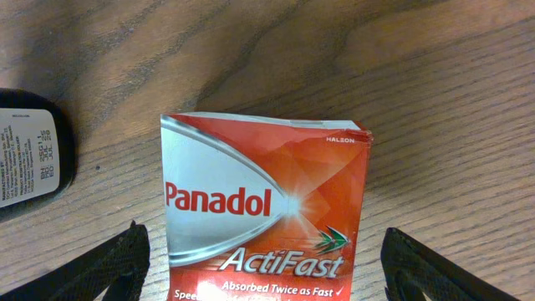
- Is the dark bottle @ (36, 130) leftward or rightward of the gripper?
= left
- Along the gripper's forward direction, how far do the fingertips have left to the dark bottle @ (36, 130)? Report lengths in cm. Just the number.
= 2.8
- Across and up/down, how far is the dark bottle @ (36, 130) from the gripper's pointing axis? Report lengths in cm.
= left 9.2 and up 3.3
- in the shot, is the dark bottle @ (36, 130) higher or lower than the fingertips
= higher
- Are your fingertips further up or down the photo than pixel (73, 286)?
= up
